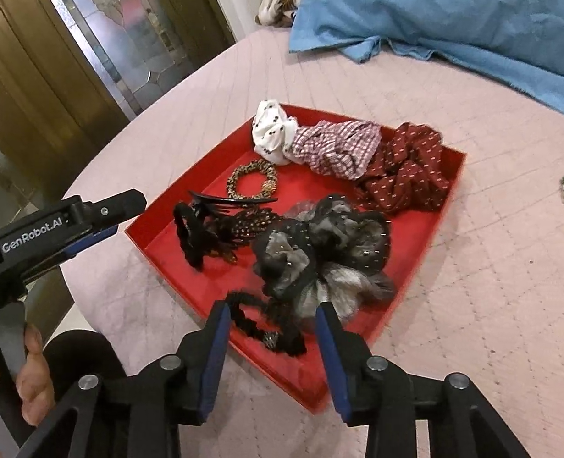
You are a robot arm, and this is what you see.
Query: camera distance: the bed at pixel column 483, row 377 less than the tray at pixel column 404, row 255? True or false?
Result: true
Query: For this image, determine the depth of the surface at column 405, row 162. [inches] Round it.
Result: 8
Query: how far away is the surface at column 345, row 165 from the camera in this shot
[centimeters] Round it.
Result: 22
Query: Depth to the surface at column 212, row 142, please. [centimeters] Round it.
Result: 37
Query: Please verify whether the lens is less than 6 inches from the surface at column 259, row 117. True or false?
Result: false
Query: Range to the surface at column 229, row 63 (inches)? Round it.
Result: 23
